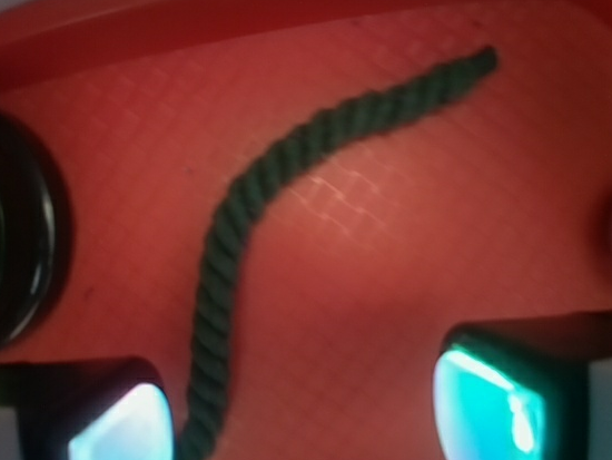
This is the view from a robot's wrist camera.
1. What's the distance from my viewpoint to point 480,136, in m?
Somewhere near 0.119 m.
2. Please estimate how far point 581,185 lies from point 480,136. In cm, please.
4.0 cm or so.
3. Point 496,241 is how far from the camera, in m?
That's 0.119 m.
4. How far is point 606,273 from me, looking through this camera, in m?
It's roughly 0.121 m from the lens.
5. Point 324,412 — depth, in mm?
The depth is 118 mm.
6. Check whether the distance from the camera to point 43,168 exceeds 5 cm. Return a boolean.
True
